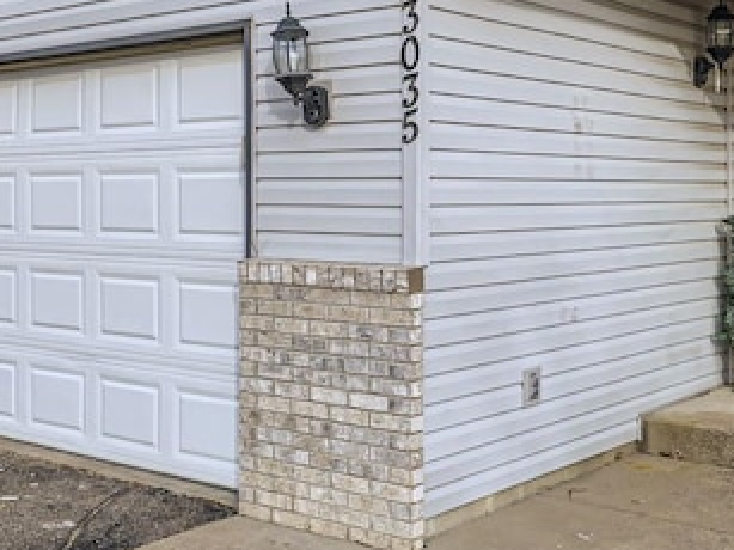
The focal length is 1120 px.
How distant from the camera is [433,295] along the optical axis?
4.44m

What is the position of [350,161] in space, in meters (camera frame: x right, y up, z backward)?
(-0.07, 0.46, -4.54)

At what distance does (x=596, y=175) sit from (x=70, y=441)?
306 cm

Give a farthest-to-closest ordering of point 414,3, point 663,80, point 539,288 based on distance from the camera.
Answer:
point 663,80
point 539,288
point 414,3

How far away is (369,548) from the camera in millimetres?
4440

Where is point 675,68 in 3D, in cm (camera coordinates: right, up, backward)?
(168, 113, -616)

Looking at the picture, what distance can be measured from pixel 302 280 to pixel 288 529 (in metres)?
1.04

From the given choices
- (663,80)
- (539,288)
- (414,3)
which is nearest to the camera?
(414,3)

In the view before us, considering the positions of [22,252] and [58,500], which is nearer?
[58,500]

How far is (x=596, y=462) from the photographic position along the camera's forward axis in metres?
5.59

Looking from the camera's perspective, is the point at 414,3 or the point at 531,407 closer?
the point at 414,3

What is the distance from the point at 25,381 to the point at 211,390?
1.51 m

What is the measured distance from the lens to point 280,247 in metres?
4.82

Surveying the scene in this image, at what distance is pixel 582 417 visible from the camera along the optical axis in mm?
5467

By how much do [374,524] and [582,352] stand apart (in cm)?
153

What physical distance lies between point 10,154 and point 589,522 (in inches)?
144

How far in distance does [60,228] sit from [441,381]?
2.50 metres

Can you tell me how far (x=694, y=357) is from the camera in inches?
253

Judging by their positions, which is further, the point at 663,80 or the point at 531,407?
the point at 663,80

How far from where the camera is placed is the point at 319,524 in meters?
4.65

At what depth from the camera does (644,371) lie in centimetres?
595

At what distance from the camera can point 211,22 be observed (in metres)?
5.01

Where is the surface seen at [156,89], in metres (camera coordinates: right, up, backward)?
(-1.03, 0.91, -5.41)
